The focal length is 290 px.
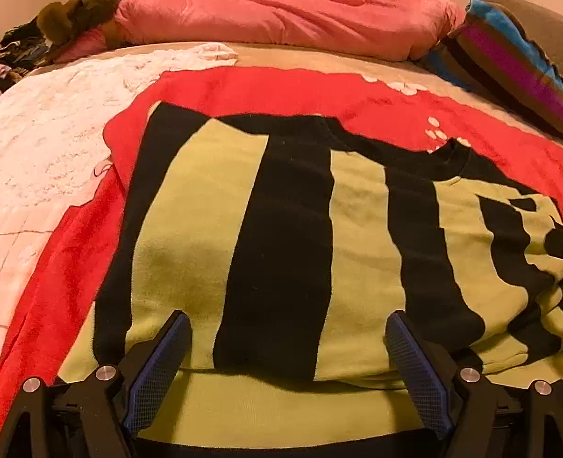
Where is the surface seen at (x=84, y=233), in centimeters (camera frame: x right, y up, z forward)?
(-12.1, -0.1, 14.6)

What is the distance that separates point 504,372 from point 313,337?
11.5 cm

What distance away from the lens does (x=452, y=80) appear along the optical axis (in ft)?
1.99

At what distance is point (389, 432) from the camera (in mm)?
89

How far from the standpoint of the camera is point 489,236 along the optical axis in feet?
0.52

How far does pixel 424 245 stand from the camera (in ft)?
0.51

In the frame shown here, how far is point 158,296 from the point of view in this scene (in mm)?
103

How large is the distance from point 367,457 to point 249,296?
82 millimetres

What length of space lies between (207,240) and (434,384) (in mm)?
95

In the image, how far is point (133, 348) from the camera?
7.9cm

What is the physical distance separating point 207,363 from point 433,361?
3.29 inches

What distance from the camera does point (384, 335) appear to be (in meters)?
0.11

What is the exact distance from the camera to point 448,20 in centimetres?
54.6

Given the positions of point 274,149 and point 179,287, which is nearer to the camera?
point 179,287

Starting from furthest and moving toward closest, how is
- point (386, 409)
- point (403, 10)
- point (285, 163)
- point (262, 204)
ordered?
point (403, 10) → point (285, 163) → point (262, 204) → point (386, 409)

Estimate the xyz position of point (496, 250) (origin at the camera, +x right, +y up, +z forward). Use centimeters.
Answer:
(14.4, -1.3, 15.3)

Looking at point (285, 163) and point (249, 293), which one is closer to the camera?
point (249, 293)

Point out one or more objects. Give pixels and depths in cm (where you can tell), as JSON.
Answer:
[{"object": "white textured blanket", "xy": [7, 178]}, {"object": "striped pillow", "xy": [516, 61]}, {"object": "red blanket", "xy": [287, 89], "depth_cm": 30.6}, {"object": "pink duvet", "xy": [287, 14], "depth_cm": 52.1}]
